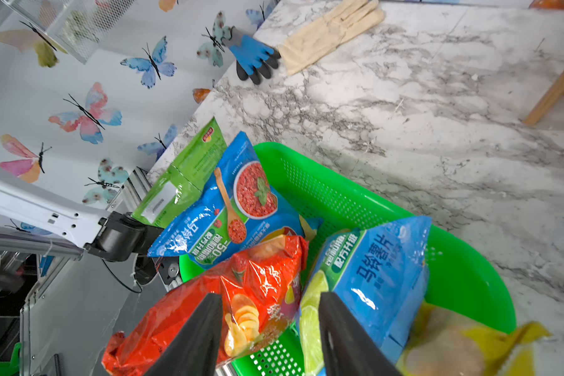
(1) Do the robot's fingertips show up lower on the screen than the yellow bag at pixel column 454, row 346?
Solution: no
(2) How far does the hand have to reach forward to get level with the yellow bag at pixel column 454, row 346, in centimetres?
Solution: 1 cm
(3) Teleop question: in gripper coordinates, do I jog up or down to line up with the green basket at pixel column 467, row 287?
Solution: down
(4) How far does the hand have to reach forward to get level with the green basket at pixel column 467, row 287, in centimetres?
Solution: 9 cm
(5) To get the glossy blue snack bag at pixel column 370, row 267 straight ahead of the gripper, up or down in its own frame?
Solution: down
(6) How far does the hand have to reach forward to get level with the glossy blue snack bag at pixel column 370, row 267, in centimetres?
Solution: 5 cm
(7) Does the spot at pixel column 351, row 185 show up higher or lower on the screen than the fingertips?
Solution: higher
